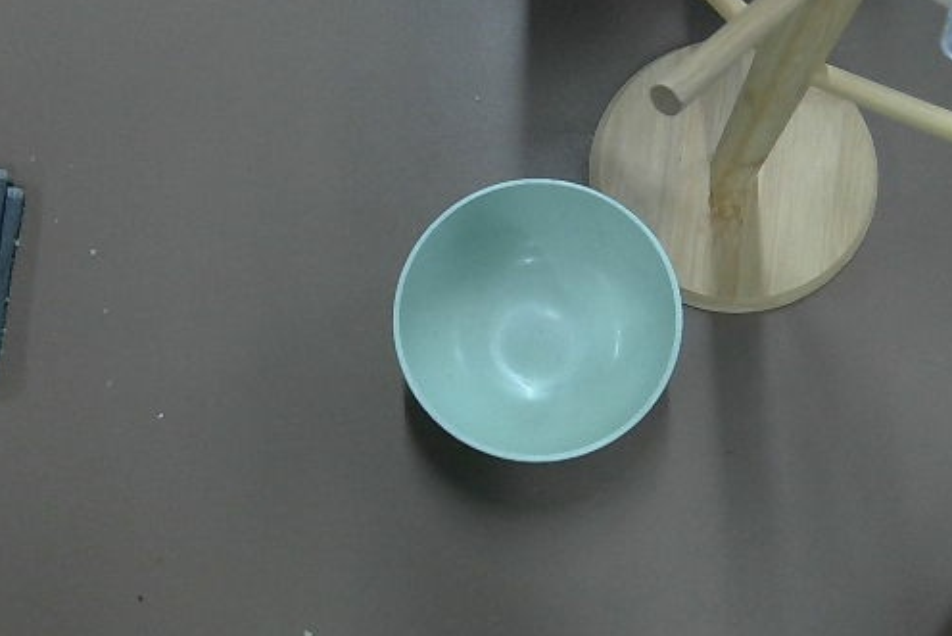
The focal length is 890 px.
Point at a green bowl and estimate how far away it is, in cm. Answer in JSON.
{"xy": [538, 304], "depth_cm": 46.8}
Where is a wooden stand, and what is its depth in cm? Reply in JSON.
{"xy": [747, 166], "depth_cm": 43.3}
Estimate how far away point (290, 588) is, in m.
0.453
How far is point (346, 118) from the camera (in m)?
0.509
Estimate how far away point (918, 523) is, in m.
0.440
